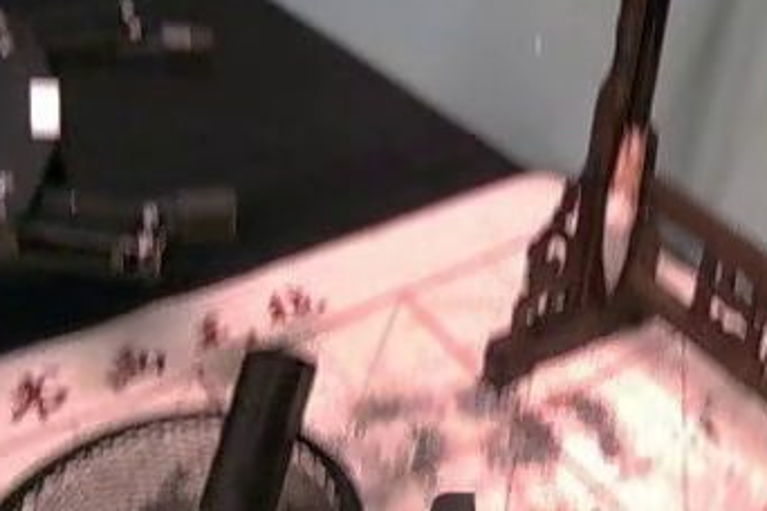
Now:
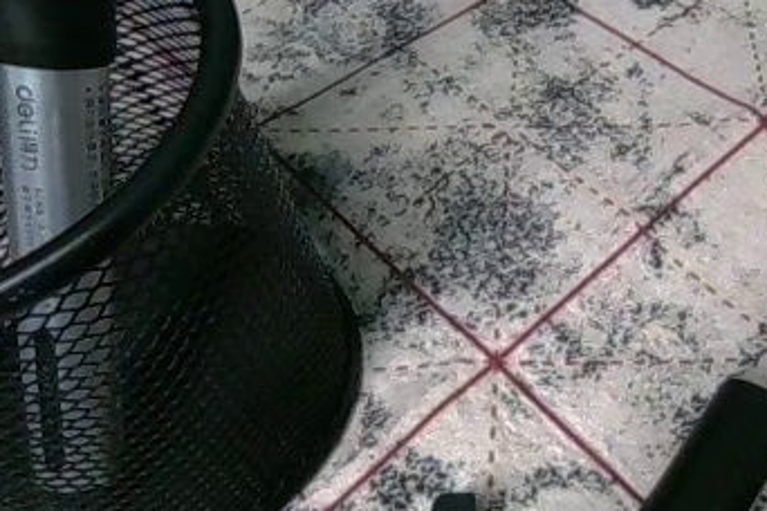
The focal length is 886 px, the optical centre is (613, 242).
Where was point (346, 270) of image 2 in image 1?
out of view
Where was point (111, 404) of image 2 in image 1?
out of view
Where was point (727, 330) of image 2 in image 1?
out of view
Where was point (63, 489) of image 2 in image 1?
out of view
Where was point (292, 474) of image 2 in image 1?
out of view
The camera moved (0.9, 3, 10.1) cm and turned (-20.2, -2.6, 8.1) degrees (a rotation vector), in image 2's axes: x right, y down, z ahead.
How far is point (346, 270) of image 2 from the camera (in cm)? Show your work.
In image 1: out of view, so can't triangulate
Depth ≈ 21.9 cm
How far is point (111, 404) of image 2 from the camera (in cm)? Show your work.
In image 1: out of view, so can't triangulate
Depth ≈ 13.5 cm
